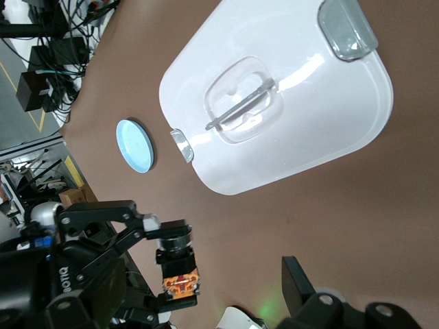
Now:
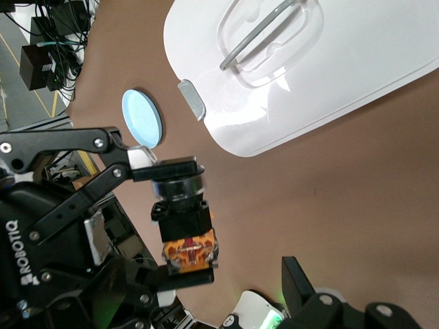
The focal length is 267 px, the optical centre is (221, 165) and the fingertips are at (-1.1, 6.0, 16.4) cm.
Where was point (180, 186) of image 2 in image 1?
[175, 242]
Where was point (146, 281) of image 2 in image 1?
[150, 305]
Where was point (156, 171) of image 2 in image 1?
[161, 233]
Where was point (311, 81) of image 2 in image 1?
[276, 145]
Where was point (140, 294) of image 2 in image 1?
[147, 315]
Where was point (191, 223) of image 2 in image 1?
[182, 265]
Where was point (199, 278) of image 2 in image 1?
[187, 302]
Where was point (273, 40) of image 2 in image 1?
[247, 111]
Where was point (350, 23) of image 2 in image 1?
[302, 109]
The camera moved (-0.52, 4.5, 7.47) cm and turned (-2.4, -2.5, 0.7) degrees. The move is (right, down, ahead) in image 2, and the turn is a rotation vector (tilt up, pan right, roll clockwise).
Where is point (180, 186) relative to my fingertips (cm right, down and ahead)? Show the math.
In image 1: (175, 242)
Lens distortion: small
Without the rotation = (175, 242) rotated by (2.4, 2.5, -0.7) degrees = (188, 230)
Disparity in y = 230 - 186 = 44 px
Pixels from centre = 230 - 165 = 65 px
Depth = (focal length * move down - pixels from centre * move ahead) / disparity = (267 * 4.5 - 65 * 7.47) / 44 = (1201.5 - 485.55) / 44 = 715.95 / 44 = 16.3 cm
Right of the camera = (x - centre x) * depth / focal length = (180 - 221) * 16.3 / 267 = -2.5 cm
Down from the camera = (y - centre y) * depth / focal length = (186 - 165) * 16.3 / 267 = 1.3 cm
From the fingertips = (right, down, depth) - fingertips = (-2.5, 1.3, 16.3) - (-1.1, 6.0, 16.4) = (-1.4, -4.7, -0.1) cm
Would the fingertips close on that exact spot? no
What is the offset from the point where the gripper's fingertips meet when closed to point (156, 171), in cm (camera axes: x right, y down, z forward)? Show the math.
In image 1: (161, 233)
Lens distortion: small
Without the rotation = (161, 233) rotated by (2.4, 2.5, -0.7) degrees = (174, 221)
Disparity in y = 221 - 171 = 50 px
Pixels from centre = 221 - 165 = 56 px
Depth = (focal length * move down - pixels from centre * move ahead) / disparity = (267 * 4.5 - 56 * 7.47) / 50 = (1201.5 - 418.32) / 50 = 783.18 / 50 = 15.7 cm
Right of the camera = (x - centre x) * depth / focal length = (156 - 221) * 15.7 / 267 = -3.8 cm
Down from the camera = (y - centre y) * depth / focal length = (171 - 165) * 15.7 / 267 = 0.4 cm
From the fingertips = (right, down, depth) - fingertips = (-3.8, 0.4, 15.7) - (-1.1, 6.0, 16.4) = (-2.7, -5.6, -0.7) cm
Would the fingertips close on that exact spot? no
